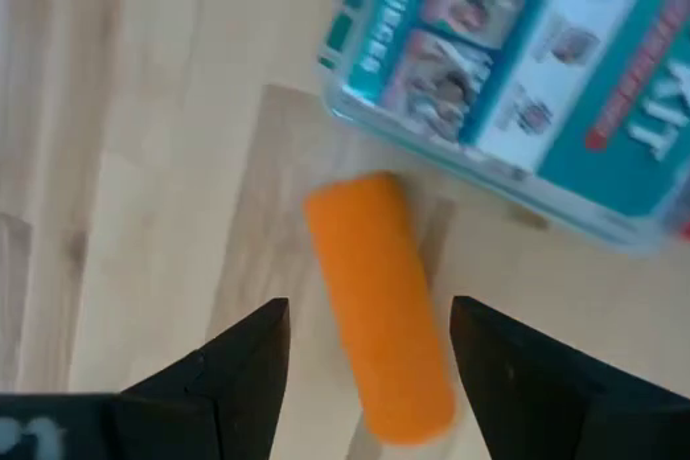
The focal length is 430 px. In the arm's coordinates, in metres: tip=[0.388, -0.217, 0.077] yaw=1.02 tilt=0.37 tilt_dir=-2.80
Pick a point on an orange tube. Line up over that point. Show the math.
Orange tube: pixel (378, 311)
Spot straight below the gripper: (406, 274)
Gap right in the image ≈ -0.009 m
Gap up in the image ≈ -0.014 m
Image right, in the arm's axes = (cos(yaw), sin(yaw)) = (cos(1.02), sin(1.02)) = (0.523, 0.852)
Image up, in the arm's axes = (-sin(yaw), cos(yaw)) = (-0.852, 0.523)
Move = gap right × image right + gap up × image up = -0.009 × (0.523, 0.852) + (-0.014) × (-0.852, 0.523) = (0.007, -0.015) m
Target = tip + move = (0.388, -0.217) + (0.007, -0.015) = (0.395, -0.232) m
Length of the move = √(0.007² + (-0.015)²) = 0.017 m
Lined up already (within 0.02 m)? 0.017 < 0.02, so yes
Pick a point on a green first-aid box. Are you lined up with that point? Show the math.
Green first-aid box: pixel (545, 106)
Spot straight below the gripper: (406, 274)
Gap right in the image ≈ 0.042 m
Gap up in the image ≈ 0.055 m
Image right, in the arm's axes = (cos(yaw), sin(yaw)) = (cos(1.02), sin(1.02)) = (0.523, 0.852)
Image up, in the arm's axes = (-sin(yaw), cos(yaw)) = (-0.852, 0.523)
Move = gap right × image right + gap up × image up = 0.042 × (0.523, 0.852) + 0.055 × (-0.852, 0.523) = (-0.025, 0.065) m
Target = tip + move = (0.388, -0.217) + (-0.025, 0.065) = (0.363, -0.152) m
Length of the move = √((-0.025)² + 0.065²) = 0.070 m
Lined up (within 0.02 m)? 0.070 ≥ 0.02, so no
